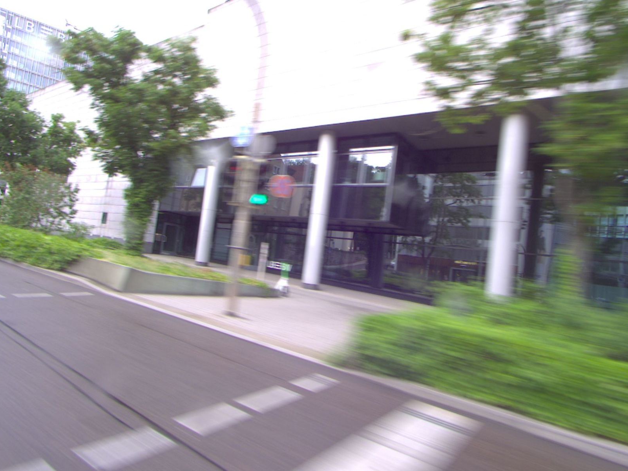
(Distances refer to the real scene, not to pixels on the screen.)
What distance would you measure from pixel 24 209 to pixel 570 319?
778 inches

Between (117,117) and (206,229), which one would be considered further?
(206,229)

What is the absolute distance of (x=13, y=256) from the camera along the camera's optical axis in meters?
10.4

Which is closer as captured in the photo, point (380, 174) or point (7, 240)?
point (7, 240)

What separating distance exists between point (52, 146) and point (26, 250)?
14.5 metres

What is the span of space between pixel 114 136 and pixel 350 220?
30.2 ft

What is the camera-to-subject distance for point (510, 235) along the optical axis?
1180cm

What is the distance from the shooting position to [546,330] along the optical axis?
20.3ft

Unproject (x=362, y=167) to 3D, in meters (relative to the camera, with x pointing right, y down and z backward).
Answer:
(2.07, -2.79, -16.50)

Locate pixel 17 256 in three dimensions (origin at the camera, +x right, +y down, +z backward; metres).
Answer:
(-7.60, 0.53, -10.28)

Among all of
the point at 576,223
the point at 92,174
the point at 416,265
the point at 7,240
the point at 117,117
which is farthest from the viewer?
the point at 92,174

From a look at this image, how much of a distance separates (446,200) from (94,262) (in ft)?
43.2

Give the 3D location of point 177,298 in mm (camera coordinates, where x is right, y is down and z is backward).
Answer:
(-3039, 1352, -8773)

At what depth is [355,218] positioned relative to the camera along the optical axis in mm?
16344

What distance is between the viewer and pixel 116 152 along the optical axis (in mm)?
14697

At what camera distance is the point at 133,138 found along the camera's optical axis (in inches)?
528

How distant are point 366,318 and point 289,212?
30.6 ft

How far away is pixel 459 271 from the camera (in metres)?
15.8

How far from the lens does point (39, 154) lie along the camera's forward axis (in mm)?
22400

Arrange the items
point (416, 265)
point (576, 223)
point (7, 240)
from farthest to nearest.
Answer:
point (416, 265) → point (7, 240) → point (576, 223)

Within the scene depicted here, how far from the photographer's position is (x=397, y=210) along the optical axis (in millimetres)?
16182

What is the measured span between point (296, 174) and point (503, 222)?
1285cm

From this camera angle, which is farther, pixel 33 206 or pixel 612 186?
pixel 33 206
